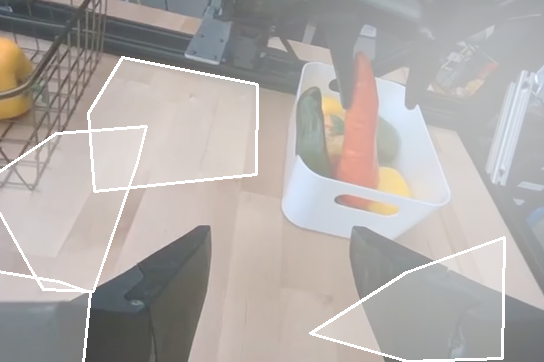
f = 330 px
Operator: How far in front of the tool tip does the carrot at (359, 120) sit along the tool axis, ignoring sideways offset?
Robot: 171 millimeters
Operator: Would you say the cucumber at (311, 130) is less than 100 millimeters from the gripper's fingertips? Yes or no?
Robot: no
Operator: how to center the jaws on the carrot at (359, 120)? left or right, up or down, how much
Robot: 80 millimeters right, 14 millimeters up
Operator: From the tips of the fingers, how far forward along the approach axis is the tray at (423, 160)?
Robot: 222 millimeters
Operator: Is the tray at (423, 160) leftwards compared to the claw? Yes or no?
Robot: no
